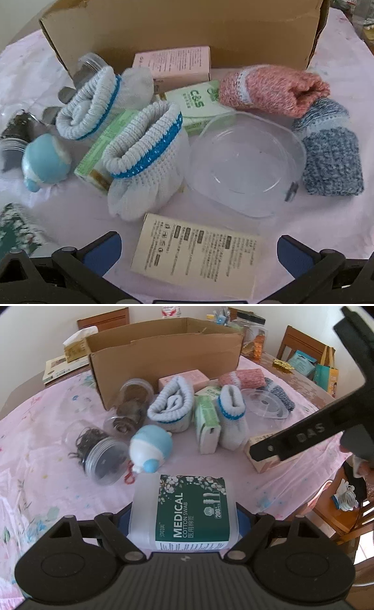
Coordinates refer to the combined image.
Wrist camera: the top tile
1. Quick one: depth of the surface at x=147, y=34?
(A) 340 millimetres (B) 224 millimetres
B
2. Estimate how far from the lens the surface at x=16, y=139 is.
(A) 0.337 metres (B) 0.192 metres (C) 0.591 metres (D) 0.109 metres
B
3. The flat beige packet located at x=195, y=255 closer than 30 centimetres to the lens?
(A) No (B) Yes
B
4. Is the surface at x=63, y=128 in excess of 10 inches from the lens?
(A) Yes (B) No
B
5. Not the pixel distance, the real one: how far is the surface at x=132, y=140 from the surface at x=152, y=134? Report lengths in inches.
0.5 inches
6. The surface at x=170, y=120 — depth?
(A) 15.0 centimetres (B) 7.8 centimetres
A
